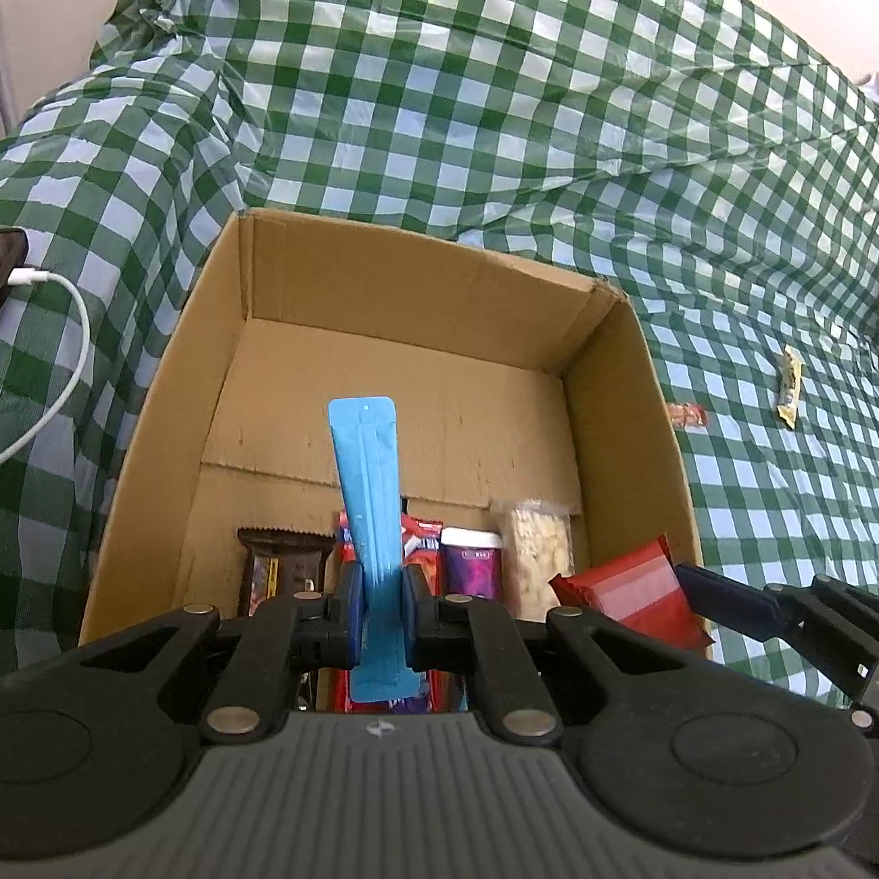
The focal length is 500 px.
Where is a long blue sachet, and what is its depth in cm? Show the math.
Location: (367, 486)
Opposite edges: (365, 397), (389, 701)
Size in the image = sqrt((389 - 365)**2 + (701 - 397)**2) = 305 px
True size ~ 10.6 cm
Distance from the camera = focal length * true size / size in the image = 500 * 10.6 / 305 = 17.4 cm
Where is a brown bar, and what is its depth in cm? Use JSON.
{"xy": [280, 562], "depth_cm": 27.0}
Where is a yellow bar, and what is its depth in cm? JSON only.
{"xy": [789, 386], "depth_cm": 48.3}
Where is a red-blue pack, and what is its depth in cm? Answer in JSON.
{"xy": [422, 541], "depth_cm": 30.1}
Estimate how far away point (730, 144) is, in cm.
44.6
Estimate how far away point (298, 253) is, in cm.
31.9
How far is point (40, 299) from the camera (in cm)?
22.3
